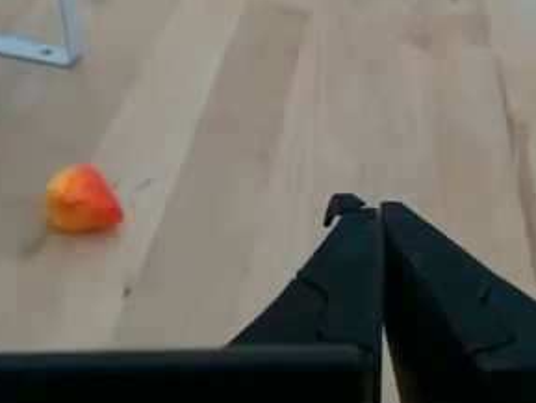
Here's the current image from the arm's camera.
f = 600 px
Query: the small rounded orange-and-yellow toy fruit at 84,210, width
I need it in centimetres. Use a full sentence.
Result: The real width of the small rounded orange-and-yellow toy fruit at 84,210 is roughly 3.1cm.
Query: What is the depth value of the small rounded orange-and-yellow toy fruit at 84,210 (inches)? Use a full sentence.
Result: The distance from the camera to the small rounded orange-and-yellow toy fruit at 84,210 is 10.6in.
